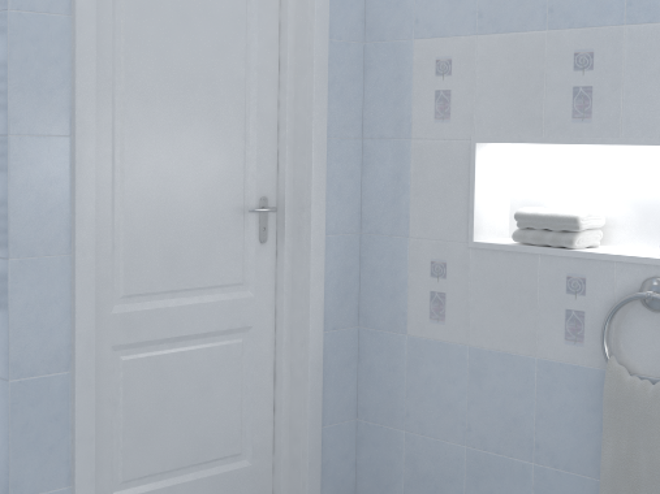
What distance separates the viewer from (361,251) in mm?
4101

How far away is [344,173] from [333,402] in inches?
31.5

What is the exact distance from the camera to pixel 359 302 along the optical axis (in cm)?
412

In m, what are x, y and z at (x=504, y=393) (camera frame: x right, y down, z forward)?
(0.55, 0.46, 3.73)

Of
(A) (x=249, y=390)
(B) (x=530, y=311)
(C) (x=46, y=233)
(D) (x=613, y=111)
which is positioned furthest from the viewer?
(A) (x=249, y=390)

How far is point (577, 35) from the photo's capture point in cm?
348

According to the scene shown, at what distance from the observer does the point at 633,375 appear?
3.43 meters

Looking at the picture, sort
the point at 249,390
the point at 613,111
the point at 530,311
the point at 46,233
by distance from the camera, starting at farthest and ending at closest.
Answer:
the point at 249,390 > the point at 530,311 > the point at 613,111 > the point at 46,233

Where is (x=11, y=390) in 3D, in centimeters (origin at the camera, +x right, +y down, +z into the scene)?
(-87, 39, 308)

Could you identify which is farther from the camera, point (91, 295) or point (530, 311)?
point (530, 311)

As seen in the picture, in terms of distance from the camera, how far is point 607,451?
3.42m

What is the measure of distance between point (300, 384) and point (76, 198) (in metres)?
1.16

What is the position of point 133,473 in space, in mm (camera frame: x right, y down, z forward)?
(-612, 707, 3569)

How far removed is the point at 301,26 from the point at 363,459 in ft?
5.04

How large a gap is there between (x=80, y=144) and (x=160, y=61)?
1.61ft

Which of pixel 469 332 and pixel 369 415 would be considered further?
pixel 369 415

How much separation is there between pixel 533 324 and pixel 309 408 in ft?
2.68

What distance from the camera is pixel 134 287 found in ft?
11.5

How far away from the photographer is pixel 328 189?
3.96 meters

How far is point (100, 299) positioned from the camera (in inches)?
134

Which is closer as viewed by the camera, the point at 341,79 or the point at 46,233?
the point at 46,233

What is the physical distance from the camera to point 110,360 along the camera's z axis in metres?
3.46

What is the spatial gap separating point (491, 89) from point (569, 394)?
3.19 feet
